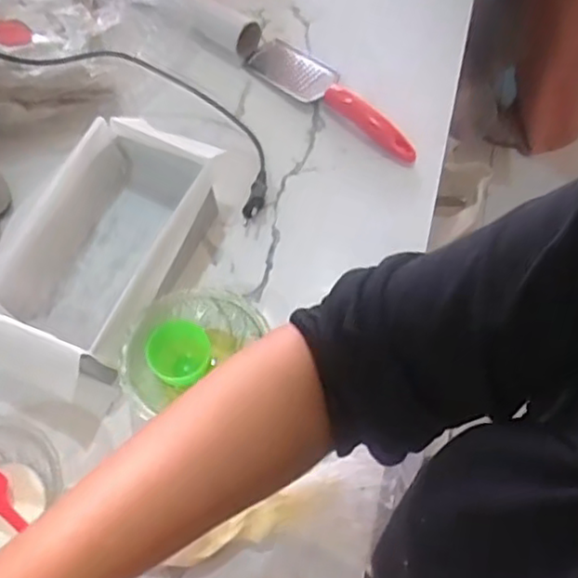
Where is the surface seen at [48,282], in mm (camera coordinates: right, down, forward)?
(-219, -6, 607)

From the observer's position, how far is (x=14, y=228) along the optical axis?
612 mm

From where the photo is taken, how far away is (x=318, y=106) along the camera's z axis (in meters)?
0.694

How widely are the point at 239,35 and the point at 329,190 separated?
0.204 metres

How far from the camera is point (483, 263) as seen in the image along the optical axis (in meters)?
0.282

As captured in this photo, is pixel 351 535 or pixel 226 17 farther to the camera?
pixel 226 17

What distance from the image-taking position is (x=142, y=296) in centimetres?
55.6

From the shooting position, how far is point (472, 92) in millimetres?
1369

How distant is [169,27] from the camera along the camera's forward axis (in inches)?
29.55

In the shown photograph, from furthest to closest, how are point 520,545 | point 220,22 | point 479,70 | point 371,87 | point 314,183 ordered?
point 479,70, point 371,87, point 220,22, point 314,183, point 520,545

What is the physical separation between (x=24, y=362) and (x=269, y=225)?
254 millimetres

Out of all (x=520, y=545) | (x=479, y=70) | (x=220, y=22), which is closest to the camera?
(x=520, y=545)

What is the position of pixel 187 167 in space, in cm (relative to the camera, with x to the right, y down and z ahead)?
(-9.4, -11.2, 61.8)

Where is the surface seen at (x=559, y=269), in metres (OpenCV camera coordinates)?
(0.101, -0.007, 0.246)

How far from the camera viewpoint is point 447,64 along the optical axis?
36.75 inches

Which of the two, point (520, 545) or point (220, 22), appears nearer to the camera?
point (520, 545)

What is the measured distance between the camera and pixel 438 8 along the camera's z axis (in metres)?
0.806

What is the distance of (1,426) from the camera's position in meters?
0.514

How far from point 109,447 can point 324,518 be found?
0.190 meters

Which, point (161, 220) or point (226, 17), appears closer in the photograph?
point (161, 220)

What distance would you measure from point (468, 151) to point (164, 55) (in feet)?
3.127

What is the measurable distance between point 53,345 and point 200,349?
12.0cm

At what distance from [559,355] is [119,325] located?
0.374m
